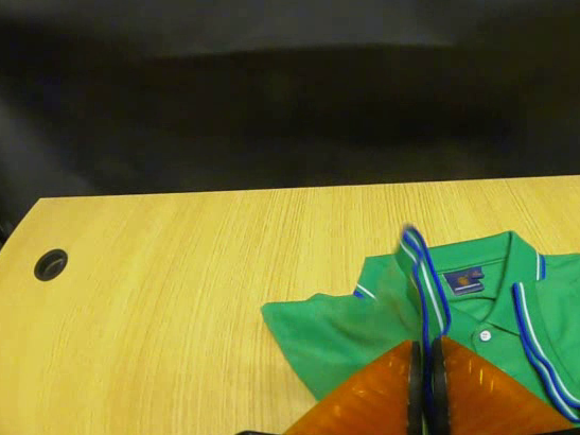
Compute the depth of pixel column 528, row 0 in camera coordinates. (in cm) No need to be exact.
18 centimetres
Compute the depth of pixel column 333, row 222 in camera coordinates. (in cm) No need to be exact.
33 centimetres
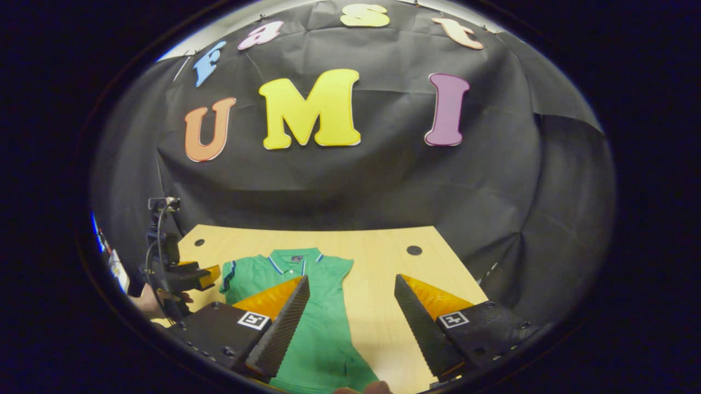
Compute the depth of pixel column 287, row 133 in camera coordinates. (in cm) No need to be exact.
52 centimetres
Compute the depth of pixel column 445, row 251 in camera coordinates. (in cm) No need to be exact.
52 centimetres
